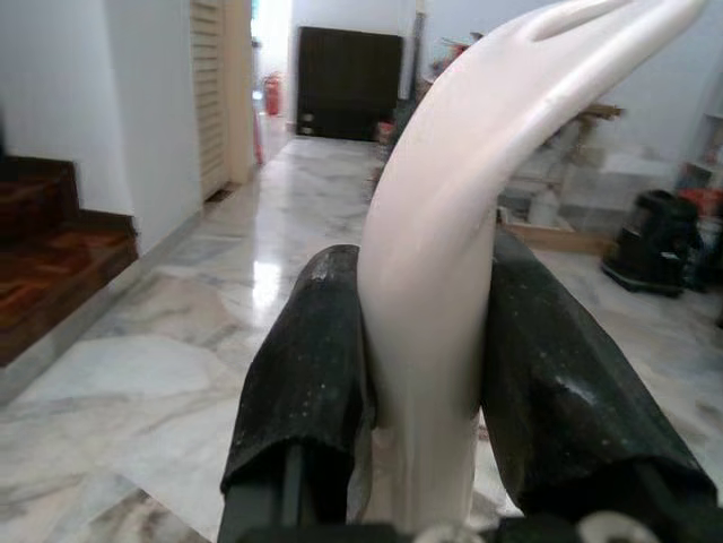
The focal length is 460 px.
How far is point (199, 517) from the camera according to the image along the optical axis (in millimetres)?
876

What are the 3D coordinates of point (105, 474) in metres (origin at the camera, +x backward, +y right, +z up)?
(-0.925, -0.520, -0.428)

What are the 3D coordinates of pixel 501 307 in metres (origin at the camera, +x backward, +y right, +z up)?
(-0.067, 0.020, -0.006)

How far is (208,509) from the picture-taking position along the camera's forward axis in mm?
890

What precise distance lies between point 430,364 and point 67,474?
1.12 metres

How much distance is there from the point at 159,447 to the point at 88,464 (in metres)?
0.14

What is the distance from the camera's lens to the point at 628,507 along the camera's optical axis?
2.82 inches

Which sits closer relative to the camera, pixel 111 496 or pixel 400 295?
pixel 400 295

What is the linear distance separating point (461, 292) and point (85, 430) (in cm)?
119.0

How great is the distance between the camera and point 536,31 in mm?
76

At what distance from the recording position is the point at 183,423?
1.06 m

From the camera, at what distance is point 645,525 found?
0.07 meters

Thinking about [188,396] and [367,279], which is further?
[188,396]

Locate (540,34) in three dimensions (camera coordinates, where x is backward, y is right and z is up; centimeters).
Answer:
(-7.5, 2.9, 3.8)

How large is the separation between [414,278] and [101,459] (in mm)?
1122

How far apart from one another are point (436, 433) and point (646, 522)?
33 mm

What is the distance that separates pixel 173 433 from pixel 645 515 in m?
1.12

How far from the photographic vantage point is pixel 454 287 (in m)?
0.06

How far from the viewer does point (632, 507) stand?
7.1cm

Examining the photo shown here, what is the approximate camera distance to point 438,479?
0.08 m
